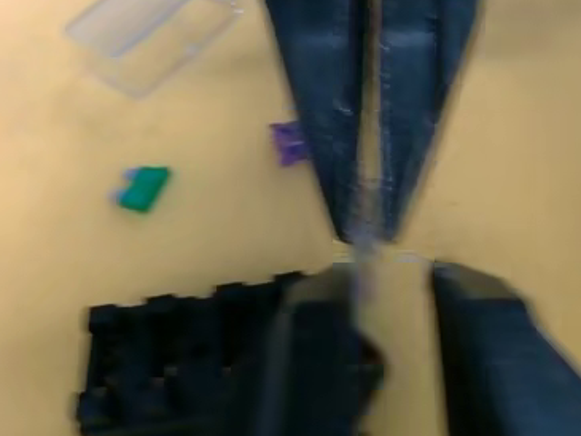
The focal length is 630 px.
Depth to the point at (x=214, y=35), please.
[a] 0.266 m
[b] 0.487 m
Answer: [a]
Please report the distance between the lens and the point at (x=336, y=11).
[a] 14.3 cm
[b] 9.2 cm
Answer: [b]
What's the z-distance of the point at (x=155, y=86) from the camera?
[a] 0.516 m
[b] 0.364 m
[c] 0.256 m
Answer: [c]
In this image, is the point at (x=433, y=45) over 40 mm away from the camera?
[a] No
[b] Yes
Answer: [b]
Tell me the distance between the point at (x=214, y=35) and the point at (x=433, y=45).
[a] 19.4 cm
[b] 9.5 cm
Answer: [a]
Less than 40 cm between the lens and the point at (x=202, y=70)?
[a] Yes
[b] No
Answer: [a]
